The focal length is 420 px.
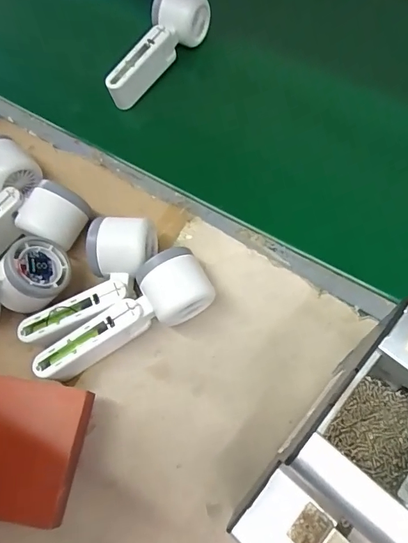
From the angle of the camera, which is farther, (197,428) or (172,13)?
(172,13)

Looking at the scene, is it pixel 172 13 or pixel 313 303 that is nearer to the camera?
pixel 313 303

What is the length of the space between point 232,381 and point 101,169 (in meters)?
0.280

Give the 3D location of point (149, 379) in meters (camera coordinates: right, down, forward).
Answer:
(-0.049, 0.099, 0.391)

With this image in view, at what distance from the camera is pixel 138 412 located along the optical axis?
0.384 metres

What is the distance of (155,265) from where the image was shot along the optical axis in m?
0.376

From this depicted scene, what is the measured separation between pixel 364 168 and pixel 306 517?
1.331ft

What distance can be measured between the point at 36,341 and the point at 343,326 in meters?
0.277

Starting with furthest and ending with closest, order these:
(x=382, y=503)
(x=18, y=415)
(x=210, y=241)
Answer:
1. (x=210, y=241)
2. (x=18, y=415)
3. (x=382, y=503)

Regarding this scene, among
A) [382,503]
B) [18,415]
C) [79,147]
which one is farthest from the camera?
[79,147]

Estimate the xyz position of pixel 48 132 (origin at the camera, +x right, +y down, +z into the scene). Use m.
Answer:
(-0.184, -0.166, 0.514)

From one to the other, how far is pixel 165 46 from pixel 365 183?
0.999 feet

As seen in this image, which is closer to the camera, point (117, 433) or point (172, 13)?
point (117, 433)

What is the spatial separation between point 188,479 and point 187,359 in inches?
3.91

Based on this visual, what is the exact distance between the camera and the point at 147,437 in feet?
1.235

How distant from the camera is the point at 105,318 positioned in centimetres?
37.7

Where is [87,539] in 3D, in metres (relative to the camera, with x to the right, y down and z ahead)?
(-0.094, 0.218, 0.353)

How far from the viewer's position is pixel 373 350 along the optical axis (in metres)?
0.241

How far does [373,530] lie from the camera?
0.208m

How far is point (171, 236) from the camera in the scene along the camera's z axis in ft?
1.455

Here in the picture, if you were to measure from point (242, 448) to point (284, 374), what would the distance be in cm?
7.3

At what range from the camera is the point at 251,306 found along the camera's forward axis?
396 mm

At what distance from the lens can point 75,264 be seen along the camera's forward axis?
0.454 meters
